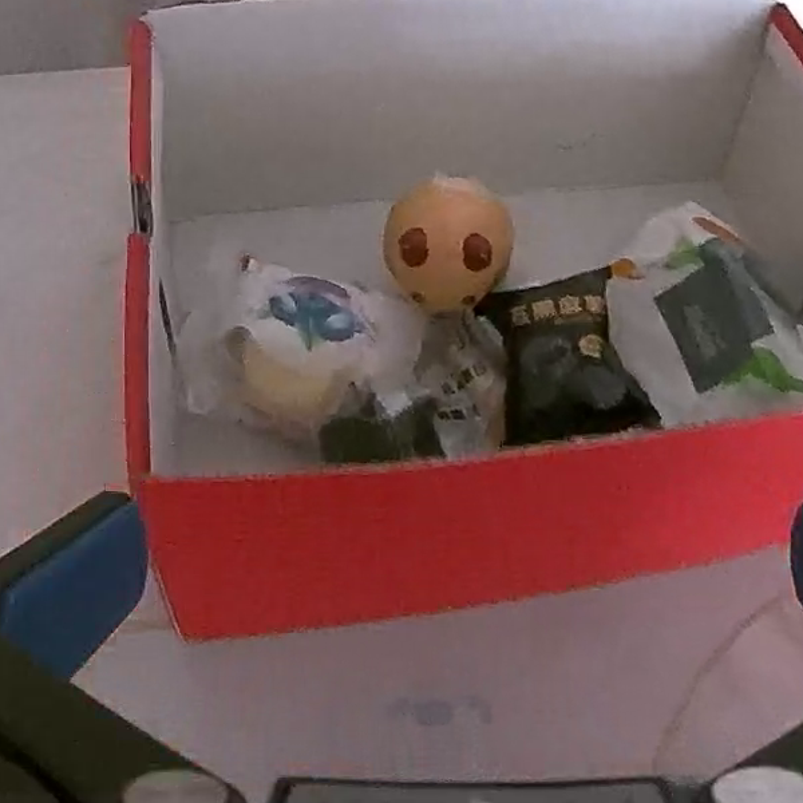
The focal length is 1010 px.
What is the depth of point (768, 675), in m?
0.321
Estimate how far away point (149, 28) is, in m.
0.363
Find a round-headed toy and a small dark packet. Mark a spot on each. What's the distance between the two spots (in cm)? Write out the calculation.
Round-headed toy: at (447, 236), depth ≈ 34.2 cm
Small dark packet: at (573, 387), depth ≈ 34.3 cm
Offset across the image ≈ 6.8 cm
Depth offset = 34.3 - 34.2 = 0.1 cm
Total distance = √(offset across the image² + depth offset²) = √(6.8² + 0.1²) = 6.8 cm
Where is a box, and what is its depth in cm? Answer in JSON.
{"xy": [283, 121], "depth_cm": 41.3}
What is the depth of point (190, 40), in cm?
37.4
